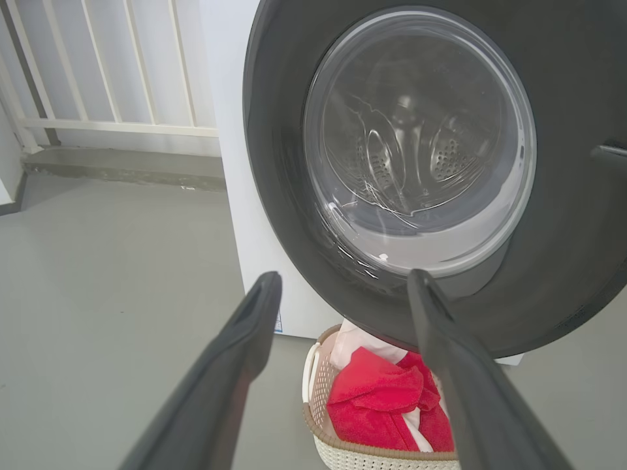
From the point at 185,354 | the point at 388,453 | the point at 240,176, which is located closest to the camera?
the point at 388,453

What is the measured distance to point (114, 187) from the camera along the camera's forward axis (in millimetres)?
1656

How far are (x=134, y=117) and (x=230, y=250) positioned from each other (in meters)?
0.98

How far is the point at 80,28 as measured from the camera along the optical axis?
1.45 m

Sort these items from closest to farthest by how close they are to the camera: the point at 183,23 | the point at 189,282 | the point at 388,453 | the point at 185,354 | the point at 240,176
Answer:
the point at 388,453 < the point at 240,176 < the point at 185,354 < the point at 189,282 < the point at 183,23

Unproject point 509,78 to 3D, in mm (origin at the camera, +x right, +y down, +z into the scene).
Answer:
(253, -205, 395)

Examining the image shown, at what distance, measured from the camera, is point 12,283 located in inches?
39.32

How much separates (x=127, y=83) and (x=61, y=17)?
359mm

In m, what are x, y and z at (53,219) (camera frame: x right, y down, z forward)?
(-1.048, -0.060, 1.362)

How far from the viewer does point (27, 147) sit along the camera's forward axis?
1842mm

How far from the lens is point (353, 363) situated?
563mm

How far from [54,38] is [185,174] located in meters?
0.80

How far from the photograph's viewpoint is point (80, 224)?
4.326 feet

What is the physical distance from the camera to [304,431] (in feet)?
1.88

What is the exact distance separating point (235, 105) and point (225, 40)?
0.283 ft

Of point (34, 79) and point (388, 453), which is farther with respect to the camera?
point (34, 79)

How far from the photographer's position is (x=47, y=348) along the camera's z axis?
0.77 m

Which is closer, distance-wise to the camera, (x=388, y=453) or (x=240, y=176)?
(x=388, y=453)

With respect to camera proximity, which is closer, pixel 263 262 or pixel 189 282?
pixel 263 262

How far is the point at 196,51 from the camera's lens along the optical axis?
4.559 feet

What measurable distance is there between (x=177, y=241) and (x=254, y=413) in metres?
0.75

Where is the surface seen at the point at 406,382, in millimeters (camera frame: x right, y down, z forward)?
(152, 243, 497)

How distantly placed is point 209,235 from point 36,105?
1352mm
